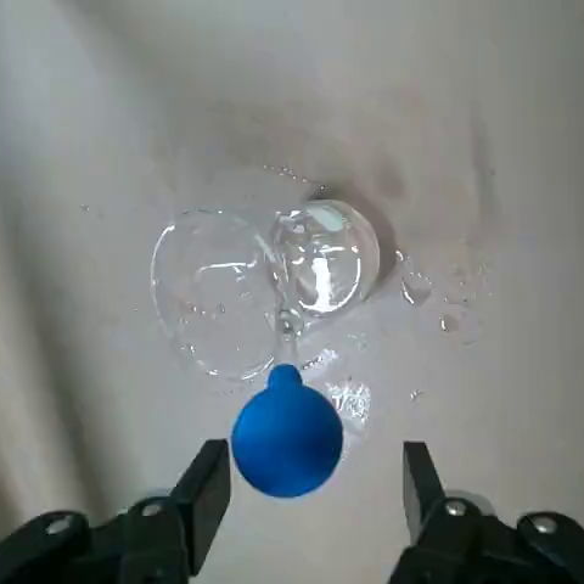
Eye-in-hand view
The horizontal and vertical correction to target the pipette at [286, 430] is one centimetre left and two centimetres up.
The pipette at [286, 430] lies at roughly thirteen centimetres from the camera.
